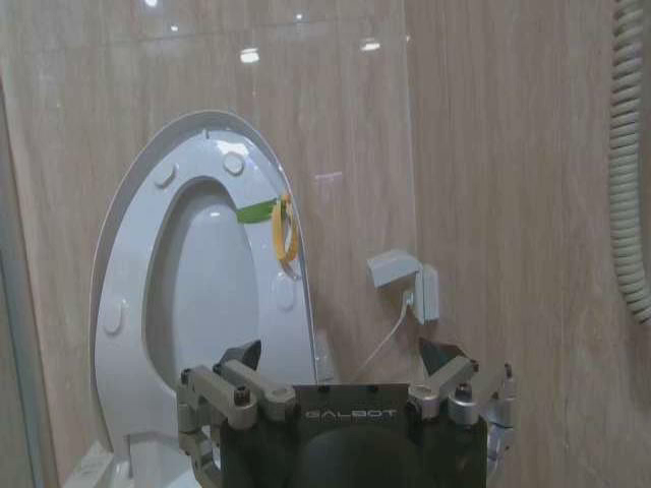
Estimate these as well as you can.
1. Is pixel x=401, y=334 nearer than 600 millimetres to the camera or not? Return a boolean.
False
2. How far back from the lens is pixel x=334, y=245?
927 millimetres.
3. Can you tell me which is farther away, pixel x=498, y=197 or pixel x=416, y=146?
Pixel x=416, y=146.
4. Check the photo: how much farther is pixel x=346, y=142 than pixel x=575, y=21?
553 millimetres.
5. Given 2000 millimetres, is pixel x=71, y=258 nearer the camera than that? Return a boolean.
True
6. Judging from the image, how far is pixel x=575, y=21 from pixel x=498, y=197?
202 millimetres.
7. How far off is pixel x=334, y=245 from pixel x=416, y=146?
297 millimetres.
